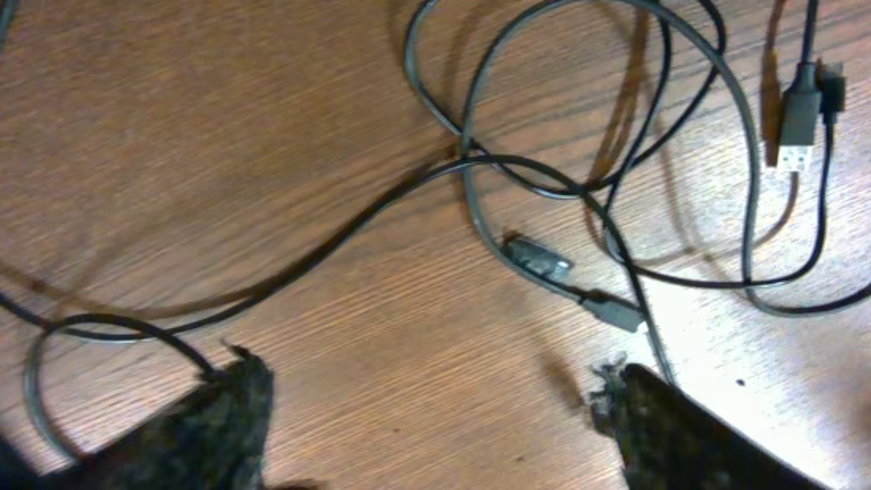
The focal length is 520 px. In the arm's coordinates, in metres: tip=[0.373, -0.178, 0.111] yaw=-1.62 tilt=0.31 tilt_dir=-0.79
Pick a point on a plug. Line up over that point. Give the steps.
Plug: at (803, 95)
Spot straight below the gripper: (389, 221)
Error right in the picture: about 0.182 m
Error up in the picture: about 0.052 m
Picture right, in the arm's axes = (cos(yaw), sin(yaw)) = (cos(-1.62), sin(-1.62)) = (-0.049, -0.999)
Picture up, in the arm's axes = (-sin(yaw), cos(yaw)) = (0.999, -0.049)
Move = error right * picture right + error up * picture up = 0.182 * (-0.049, -0.999) + 0.052 * (0.999, -0.049) = (0.043, -0.184) m
Goal = tip + move = (0.373, -0.178) + (0.043, -0.184) = (0.416, -0.362) m
Length of the move = sqrt(0.043^2 + (-0.184)^2) = 0.189 m
Already lined up (within 0.02 m)? 0.189 >= 0.02, so no
